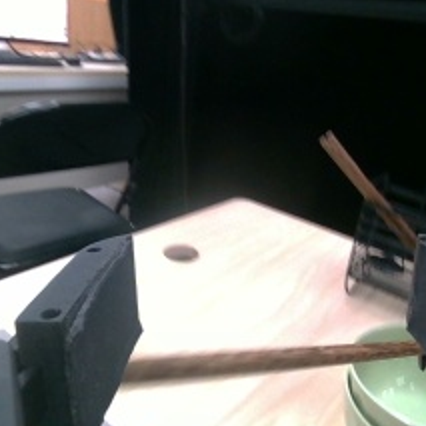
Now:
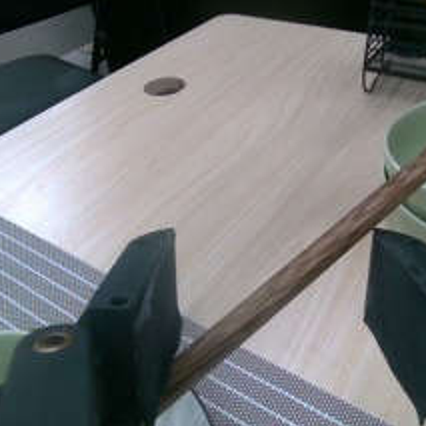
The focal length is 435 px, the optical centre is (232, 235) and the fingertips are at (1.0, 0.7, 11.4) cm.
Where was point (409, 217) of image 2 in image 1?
[360, 419]
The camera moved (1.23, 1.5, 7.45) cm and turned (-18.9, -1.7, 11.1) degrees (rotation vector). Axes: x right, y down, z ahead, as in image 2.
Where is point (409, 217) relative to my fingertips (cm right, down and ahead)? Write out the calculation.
In image 1: (360, 419)
Lens distortion: small
Without the rotation = (360, 419) rotated by (18.9, 1.7, -11.1) degrees = (383, 241)
Disparity in x = 383 - 409 = -26 px
Pixels from centre = 383 - 232 = 151 px
Depth = (focal length * move right - pixels from centre * move ahead) / disparity = (435 * 1.23 - 151 * 7.45) / (-26) = (535.05 - 1124.95) / (-26) = -589.9 / (-26) = 22.7 cm
Right of the camera = (x - centre x) * depth / focal length = (409 - 232) * 22.7 / 435 = 9.2 cm
Down from the camera = (y - centre y) * depth / focal length = (217 - 235) * 22.7 / 435 = -0.9 cm
Offset = (right, down, depth) - fingertips = (9.2, -0.9, 22.7) - (1.0, 0.7, 11.4) = (8.2, -1.6, 11.3) cm
Between the fingers? no
